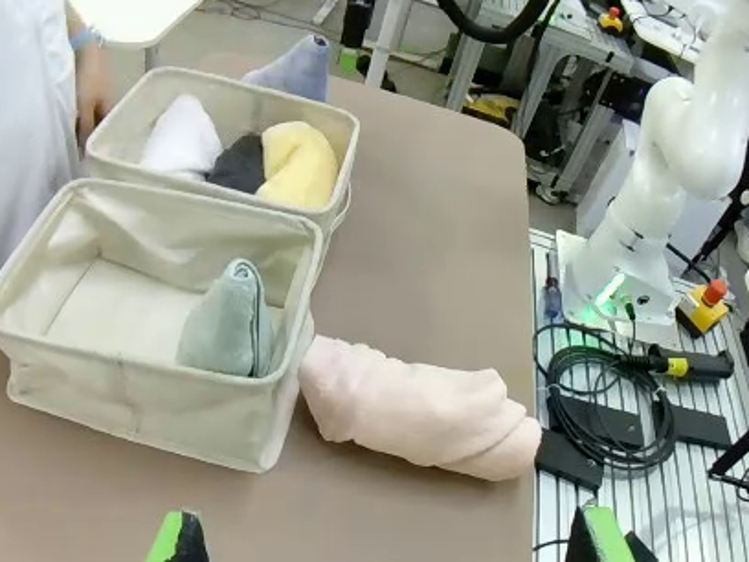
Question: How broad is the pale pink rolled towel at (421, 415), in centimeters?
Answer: 9.6 cm wide.

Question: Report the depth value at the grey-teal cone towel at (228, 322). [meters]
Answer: 0.501 m.

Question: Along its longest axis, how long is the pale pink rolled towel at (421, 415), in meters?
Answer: I'd guess 0.235 m.

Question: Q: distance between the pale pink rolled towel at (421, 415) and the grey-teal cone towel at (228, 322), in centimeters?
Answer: I get 20.1 cm.

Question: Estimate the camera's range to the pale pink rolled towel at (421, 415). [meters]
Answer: Around 0.599 m.

